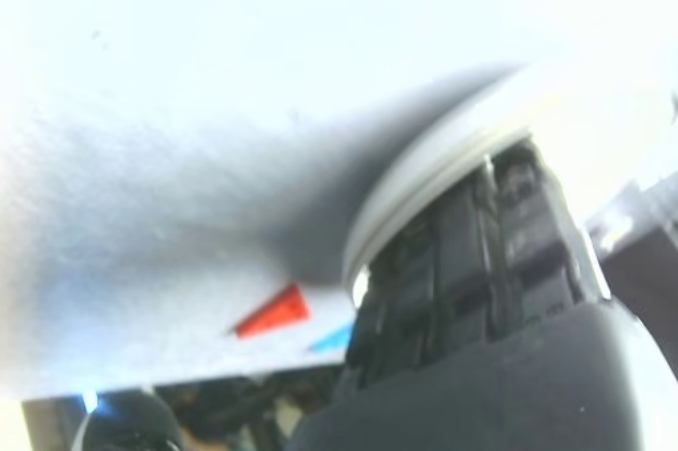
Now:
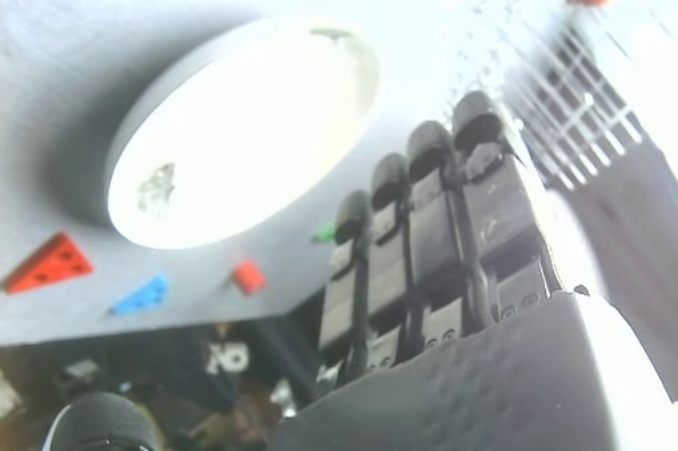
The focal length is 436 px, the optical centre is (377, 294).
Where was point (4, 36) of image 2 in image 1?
[297, 102]
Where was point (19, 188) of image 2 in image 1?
[271, 247]
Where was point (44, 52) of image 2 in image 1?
[327, 116]
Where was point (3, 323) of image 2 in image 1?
[226, 359]
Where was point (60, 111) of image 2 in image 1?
[324, 174]
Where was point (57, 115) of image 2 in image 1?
[321, 178]
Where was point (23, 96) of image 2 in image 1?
[297, 161]
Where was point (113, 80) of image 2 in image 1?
[379, 141]
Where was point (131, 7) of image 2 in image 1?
[419, 62]
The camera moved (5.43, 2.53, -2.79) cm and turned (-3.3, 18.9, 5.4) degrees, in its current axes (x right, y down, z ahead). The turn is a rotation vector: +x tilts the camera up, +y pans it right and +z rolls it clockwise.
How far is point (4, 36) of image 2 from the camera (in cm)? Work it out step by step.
Same point in image 1: (297, 102)
Lens distortion: too large to triangulate
Depth ≈ 14.7 cm
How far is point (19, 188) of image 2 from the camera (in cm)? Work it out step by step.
Same point in image 1: (271, 247)
Lens distortion: small
With the camera's turn undone = (271, 247) rotated by (3.3, -18.9, -5.4) degrees = (91, 231)
Disparity in x = 91 − 19 = 72 px
Pixels from centre = 91 − 377 = -286 px
Depth = (focal length × move right − pixels from centre × move ahead) / disparity = (436 × 5.43 − (-286) × (-2.79)) / 72 = (2367.48 − 797.94) / 72 = 1569.54 / 72 = 21.8 cm
